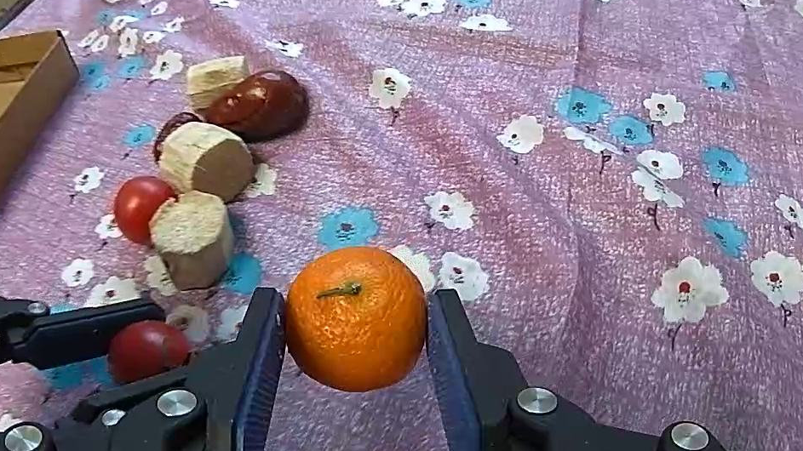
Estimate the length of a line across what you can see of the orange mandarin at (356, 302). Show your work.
Physical size ≈ 3.6 cm
Endpoints: (356, 247), (356, 392)
Size in the image = 392 - 247 = 145 px
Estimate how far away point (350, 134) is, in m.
0.235
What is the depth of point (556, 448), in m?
0.066
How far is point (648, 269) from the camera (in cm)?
15.9
